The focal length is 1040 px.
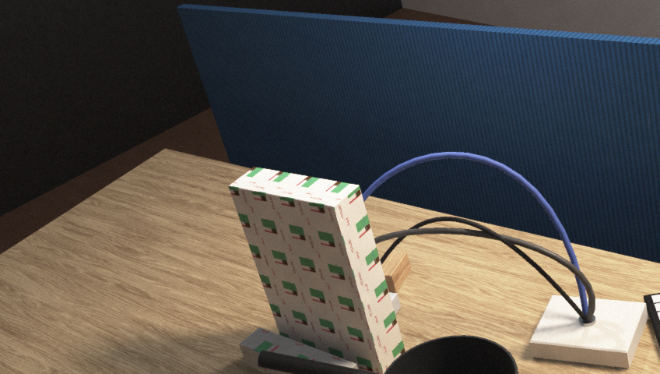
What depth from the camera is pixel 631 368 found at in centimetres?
132.6

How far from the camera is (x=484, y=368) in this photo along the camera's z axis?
1327mm

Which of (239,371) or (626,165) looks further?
(626,165)

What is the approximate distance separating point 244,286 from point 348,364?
36.1cm

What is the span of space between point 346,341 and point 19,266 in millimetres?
840

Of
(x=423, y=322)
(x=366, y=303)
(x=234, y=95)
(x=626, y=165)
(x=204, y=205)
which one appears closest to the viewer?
(x=366, y=303)

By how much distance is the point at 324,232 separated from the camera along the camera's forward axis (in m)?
1.342

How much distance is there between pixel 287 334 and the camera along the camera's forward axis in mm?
1534

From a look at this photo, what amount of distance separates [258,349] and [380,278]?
0.234 m

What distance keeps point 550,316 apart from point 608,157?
0.376 m

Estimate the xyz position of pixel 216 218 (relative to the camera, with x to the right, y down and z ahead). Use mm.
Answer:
(-214, 60, 1965)

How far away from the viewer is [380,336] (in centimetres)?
141.3

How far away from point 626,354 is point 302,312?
44.5 cm

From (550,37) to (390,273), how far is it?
446 millimetres

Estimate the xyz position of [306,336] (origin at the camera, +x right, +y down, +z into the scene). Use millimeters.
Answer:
(-34, 215, 1503)

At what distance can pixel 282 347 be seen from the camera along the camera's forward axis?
149.3 centimetres

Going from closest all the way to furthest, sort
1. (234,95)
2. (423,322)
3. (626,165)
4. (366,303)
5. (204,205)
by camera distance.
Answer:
(366,303) → (423,322) → (626,165) → (204,205) → (234,95)

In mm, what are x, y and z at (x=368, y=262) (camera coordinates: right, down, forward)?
(51, 99, 1370)

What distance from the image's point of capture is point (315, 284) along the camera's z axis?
1.417 metres

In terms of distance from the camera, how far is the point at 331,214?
1.313 metres

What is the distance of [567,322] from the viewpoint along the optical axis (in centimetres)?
139.2

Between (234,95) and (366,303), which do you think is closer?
(366,303)
